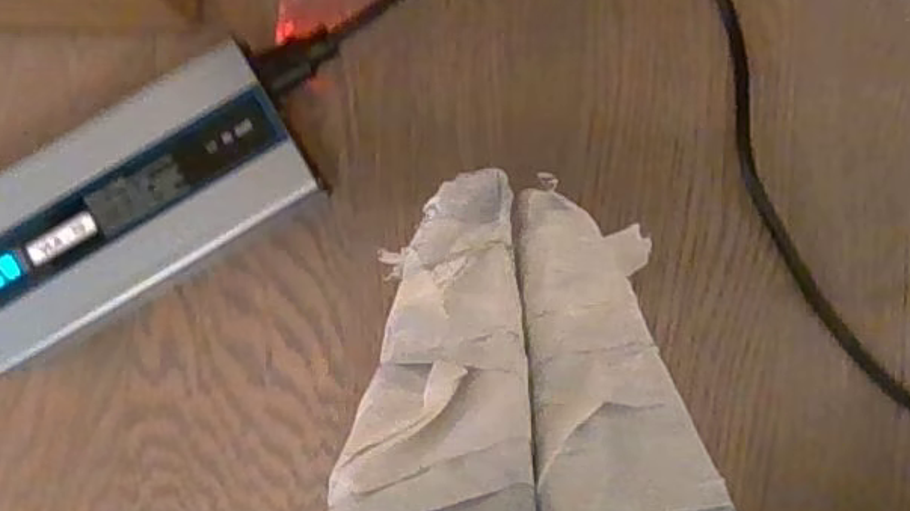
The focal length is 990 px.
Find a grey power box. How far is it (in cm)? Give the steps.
Location: (109, 213)
Endpoints: (70, 133), (162, 288)
Span in the image = sqrt((162 - 70)**2 + (288 - 133)**2) = 180 px
Actual span ~ 10.9 cm
Distance from the camera = focal length * actual span / span in the image = 990 * 10.9 / 180 = 60.0 cm
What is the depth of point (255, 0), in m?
0.643
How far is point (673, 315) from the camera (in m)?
0.623
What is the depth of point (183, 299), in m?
0.639
